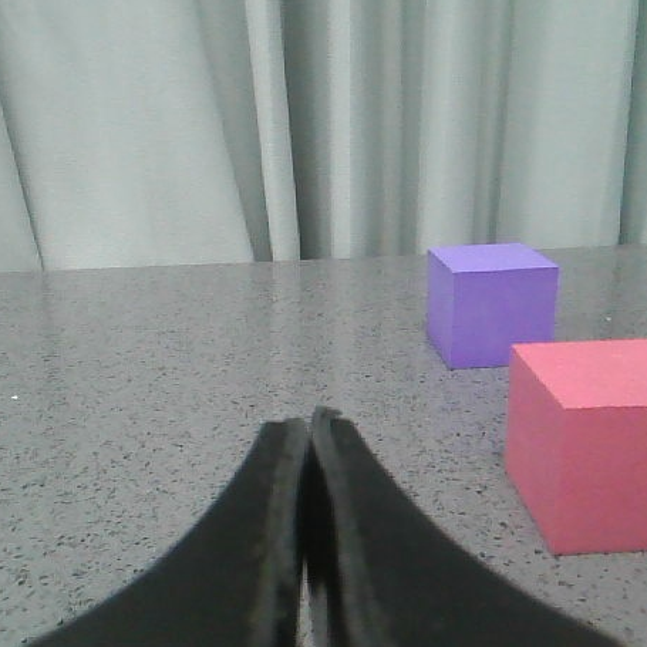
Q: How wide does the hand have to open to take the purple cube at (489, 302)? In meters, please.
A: That'd be about 0.078 meters.
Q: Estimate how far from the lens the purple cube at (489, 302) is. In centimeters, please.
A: I'd say 39.6 centimeters.
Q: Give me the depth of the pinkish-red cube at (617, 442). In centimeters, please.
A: Roughly 23.7 centimeters.
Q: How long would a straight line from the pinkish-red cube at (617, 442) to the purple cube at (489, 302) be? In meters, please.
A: approx 0.166 meters
